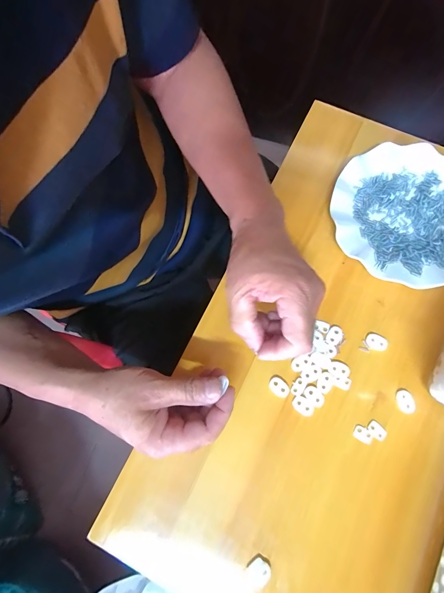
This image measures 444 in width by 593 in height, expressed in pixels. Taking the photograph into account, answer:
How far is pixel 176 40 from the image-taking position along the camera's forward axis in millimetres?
278

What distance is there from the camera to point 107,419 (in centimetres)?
25.3

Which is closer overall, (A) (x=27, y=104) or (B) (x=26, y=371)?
(A) (x=27, y=104)

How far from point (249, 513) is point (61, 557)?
575 mm

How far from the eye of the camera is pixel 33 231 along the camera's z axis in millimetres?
240

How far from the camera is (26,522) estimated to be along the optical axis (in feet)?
2.20

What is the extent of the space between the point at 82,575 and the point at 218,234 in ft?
2.38

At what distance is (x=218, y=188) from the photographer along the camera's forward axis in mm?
301

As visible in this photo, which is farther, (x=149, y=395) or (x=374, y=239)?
(x=374, y=239)

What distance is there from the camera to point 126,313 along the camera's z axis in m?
0.42

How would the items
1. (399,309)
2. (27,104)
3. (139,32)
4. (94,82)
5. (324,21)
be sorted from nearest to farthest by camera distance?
1. (27,104)
2. (94,82)
3. (139,32)
4. (399,309)
5. (324,21)

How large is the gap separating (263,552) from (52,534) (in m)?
0.62

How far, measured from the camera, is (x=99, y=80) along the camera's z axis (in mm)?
219

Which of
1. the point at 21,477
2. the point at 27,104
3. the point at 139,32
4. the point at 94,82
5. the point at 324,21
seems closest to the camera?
the point at 27,104

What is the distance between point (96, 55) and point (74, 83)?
2.7cm

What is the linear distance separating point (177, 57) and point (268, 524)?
477 mm

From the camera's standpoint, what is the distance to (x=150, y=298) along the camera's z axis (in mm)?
435

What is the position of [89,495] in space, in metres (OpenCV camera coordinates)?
(-0.311, 0.469, 0.715)

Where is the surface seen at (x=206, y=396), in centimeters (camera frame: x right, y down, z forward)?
(-1.4, 8.8, 26.6)

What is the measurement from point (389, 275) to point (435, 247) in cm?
7.5

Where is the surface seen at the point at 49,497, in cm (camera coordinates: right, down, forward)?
(-40.0, 46.5, 70.4)

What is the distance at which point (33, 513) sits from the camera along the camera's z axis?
2.242ft

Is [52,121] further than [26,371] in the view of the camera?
No
